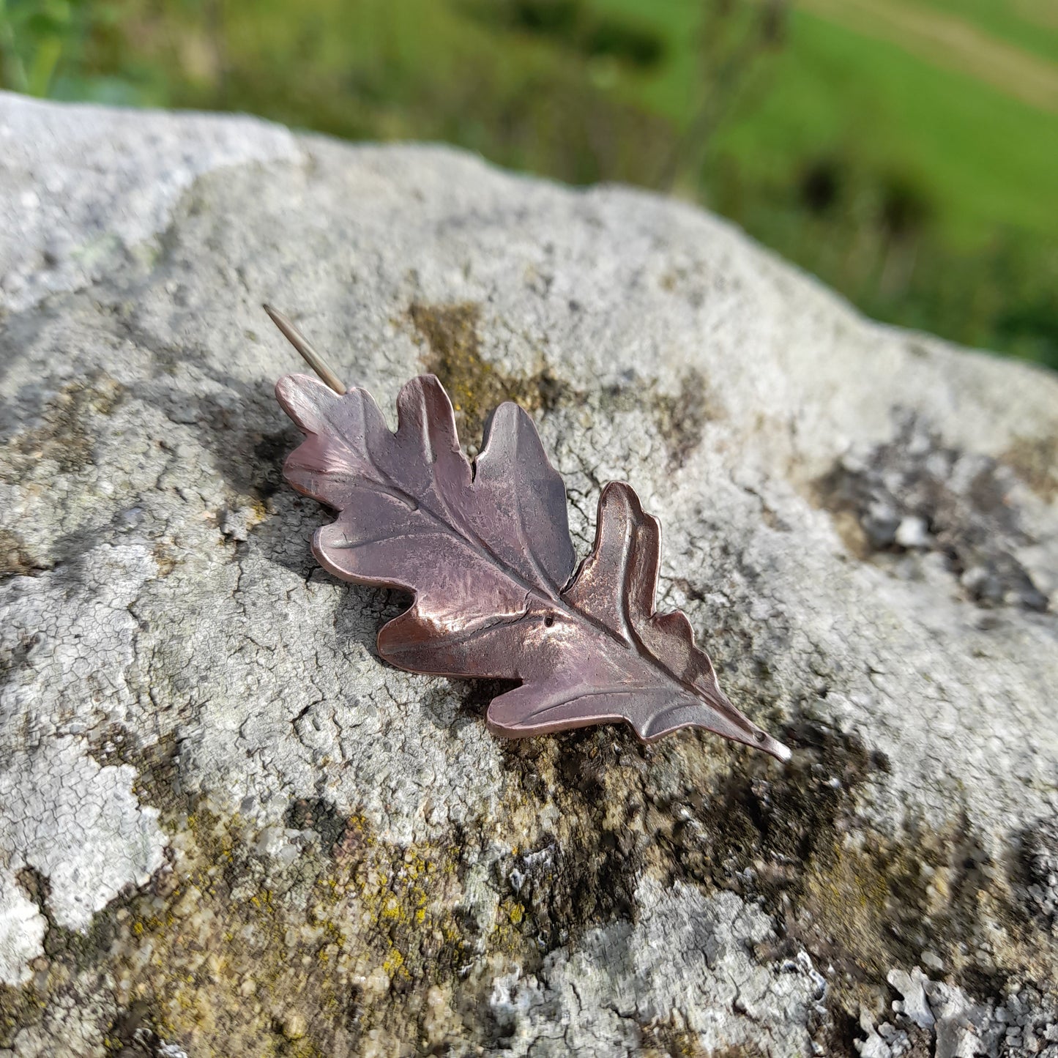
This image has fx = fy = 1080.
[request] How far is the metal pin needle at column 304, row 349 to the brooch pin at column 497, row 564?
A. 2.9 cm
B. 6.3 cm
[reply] A
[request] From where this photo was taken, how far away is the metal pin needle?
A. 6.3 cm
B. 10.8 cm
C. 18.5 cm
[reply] B
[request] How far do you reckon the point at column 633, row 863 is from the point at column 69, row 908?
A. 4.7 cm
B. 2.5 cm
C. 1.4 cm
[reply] A
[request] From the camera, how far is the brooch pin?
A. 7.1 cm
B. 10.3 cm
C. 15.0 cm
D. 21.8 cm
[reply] B
